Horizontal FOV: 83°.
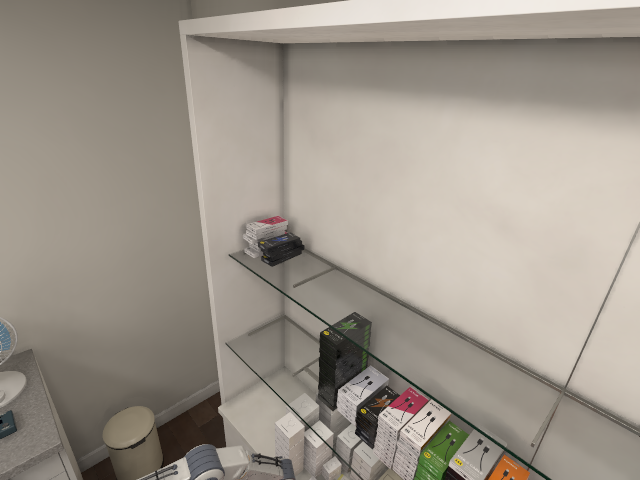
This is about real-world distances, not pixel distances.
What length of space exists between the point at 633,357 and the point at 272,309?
1272mm

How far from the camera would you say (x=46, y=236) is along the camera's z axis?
156.7 centimetres

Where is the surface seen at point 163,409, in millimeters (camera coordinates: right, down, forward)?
(-1006, 1089, 2331)

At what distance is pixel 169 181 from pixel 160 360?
1096mm

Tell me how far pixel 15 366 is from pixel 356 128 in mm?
1749

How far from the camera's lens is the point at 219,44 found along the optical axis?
1105 millimetres

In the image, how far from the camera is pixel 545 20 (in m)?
0.478

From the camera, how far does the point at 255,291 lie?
156.3 cm

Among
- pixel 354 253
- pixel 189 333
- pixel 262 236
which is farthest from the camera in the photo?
pixel 189 333

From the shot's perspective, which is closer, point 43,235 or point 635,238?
point 635,238

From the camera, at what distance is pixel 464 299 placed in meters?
1.002

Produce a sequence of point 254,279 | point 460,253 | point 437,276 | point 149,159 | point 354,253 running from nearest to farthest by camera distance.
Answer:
1. point 460,253
2. point 437,276
3. point 354,253
4. point 254,279
5. point 149,159

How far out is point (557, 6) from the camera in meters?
0.411

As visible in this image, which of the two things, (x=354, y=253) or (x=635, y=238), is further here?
(x=354, y=253)

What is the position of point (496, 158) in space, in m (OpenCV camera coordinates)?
(0.408, -0.189, 0.840)

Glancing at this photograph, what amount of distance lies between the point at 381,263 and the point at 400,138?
404 millimetres

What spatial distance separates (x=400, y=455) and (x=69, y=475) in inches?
49.92

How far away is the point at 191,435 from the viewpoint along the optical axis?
2.293 m

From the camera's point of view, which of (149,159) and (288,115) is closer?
(288,115)

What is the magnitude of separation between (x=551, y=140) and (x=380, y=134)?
0.443 meters

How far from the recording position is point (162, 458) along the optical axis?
83.33 inches

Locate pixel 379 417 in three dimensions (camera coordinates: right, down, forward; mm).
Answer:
(172, 514, 1050)

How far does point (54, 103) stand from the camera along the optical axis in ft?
4.699
